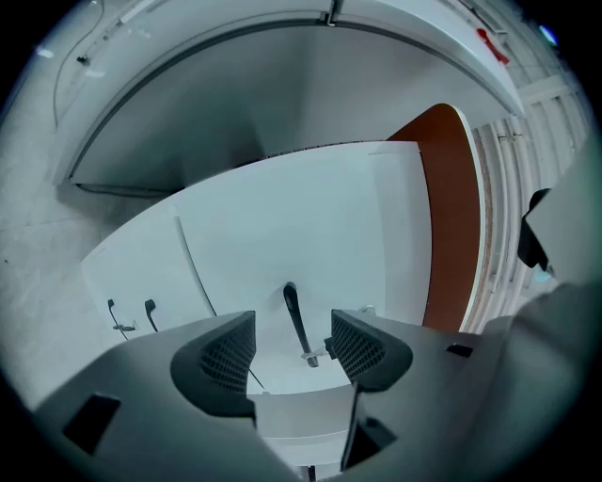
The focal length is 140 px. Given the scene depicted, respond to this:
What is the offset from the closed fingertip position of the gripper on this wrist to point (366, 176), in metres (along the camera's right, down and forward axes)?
(0.057, -0.115, 0.018)

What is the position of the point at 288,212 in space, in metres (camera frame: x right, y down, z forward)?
(-0.011, -0.024, 0.125)

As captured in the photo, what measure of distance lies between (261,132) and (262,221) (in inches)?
17.70

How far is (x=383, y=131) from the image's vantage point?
1.632 feet

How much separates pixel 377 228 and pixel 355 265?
45 mm

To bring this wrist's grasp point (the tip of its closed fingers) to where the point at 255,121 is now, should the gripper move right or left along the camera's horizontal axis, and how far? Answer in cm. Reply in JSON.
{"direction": "left", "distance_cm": 14.0}

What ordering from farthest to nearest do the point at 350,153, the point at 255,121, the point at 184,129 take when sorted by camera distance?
the point at 255,121 > the point at 184,129 > the point at 350,153

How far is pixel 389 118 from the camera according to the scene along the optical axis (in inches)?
15.11

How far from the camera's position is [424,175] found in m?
0.130

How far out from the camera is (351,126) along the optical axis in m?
0.453

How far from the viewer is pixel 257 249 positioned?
0.421 ft

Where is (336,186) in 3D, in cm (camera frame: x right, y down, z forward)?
(3.3, -4.8, 12.6)

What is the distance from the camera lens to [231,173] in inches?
4.44

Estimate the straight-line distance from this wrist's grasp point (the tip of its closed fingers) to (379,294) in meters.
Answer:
0.097

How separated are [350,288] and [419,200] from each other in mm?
130

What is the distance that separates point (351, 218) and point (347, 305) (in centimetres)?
9.9

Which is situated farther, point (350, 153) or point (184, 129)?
point (184, 129)

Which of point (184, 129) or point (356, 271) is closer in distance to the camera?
point (356, 271)

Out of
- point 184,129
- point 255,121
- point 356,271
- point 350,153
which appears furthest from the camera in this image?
point 255,121

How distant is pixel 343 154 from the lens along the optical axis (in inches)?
4.79

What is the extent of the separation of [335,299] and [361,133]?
0.685 m

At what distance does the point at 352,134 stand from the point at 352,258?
63.3 cm

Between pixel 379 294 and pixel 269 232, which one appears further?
pixel 379 294

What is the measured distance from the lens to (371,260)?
0.144 metres

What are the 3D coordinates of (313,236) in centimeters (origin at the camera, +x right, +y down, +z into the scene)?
(1.2, -0.2, 13.2)

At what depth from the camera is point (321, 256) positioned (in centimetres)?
13.7
